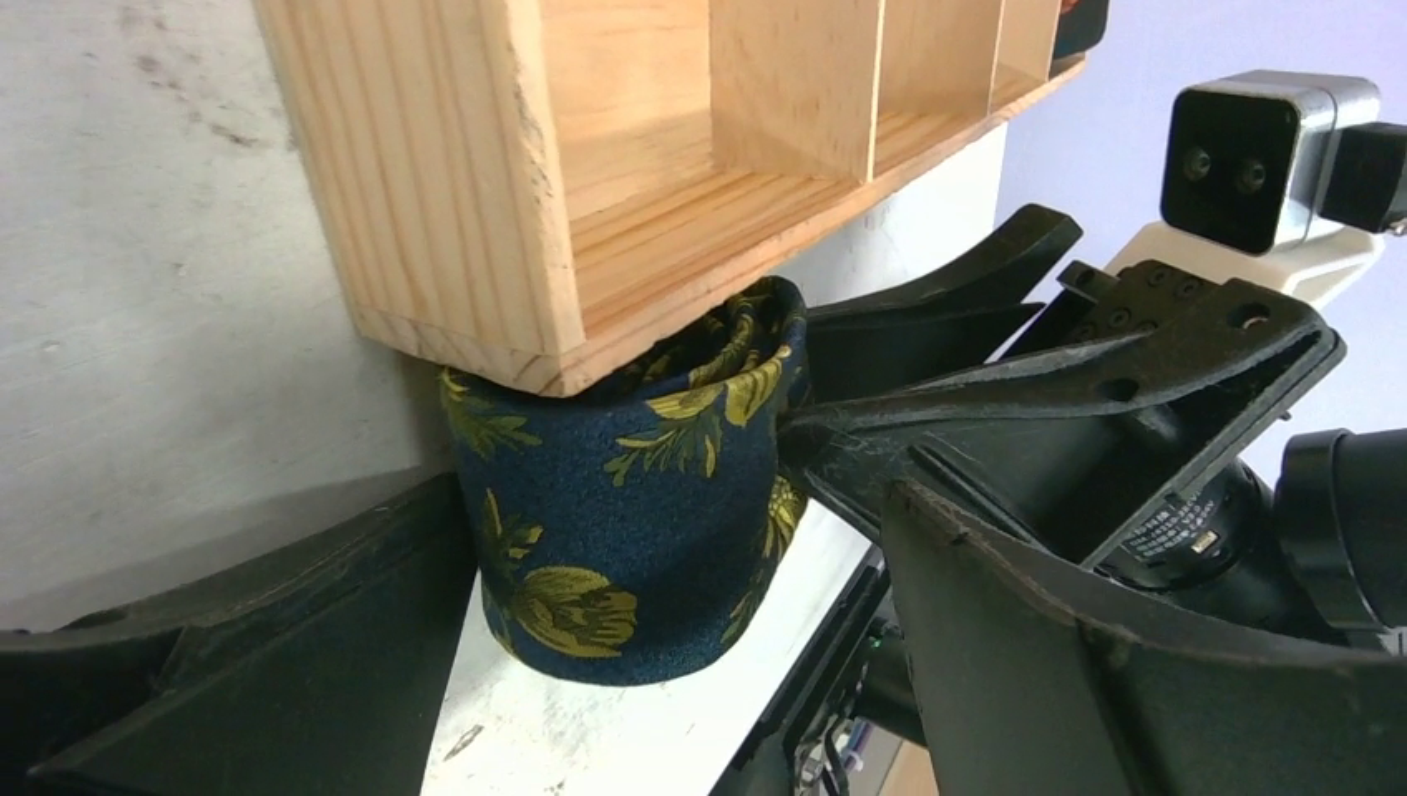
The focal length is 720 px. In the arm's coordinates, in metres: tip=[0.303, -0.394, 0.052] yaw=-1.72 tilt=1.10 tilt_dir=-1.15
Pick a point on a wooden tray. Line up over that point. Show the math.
Wooden tray: pixel (448, 166)
Spot straight below the gripper: (674, 488)
Error right in the image: about -0.044 m
Error up in the image: about 0.066 m
Image right, in the arm's axes = (cos(yaw), sin(yaw)) = (cos(-1.72), sin(-1.72)) = (-0.149, -0.989)
Image up, in the arm's axes = (-sin(yaw), cos(yaw)) = (0.989, -0.149)
Move = error right * image right + error up * image up = -0.044 * (-0.149, -0.989) + 0.066 * (0.989, -0.149) = (0.072, 0.034) m
Goal = tip + move = (0.303, -0.394) + (0.072, 0.034) = (0.375, -0.360) m
Length of the move = sqrt(0.072^2 + 0.034^2) = 0.080 m
Lined up already (within 0.02 m)? 0.080 >= 0.02, so no
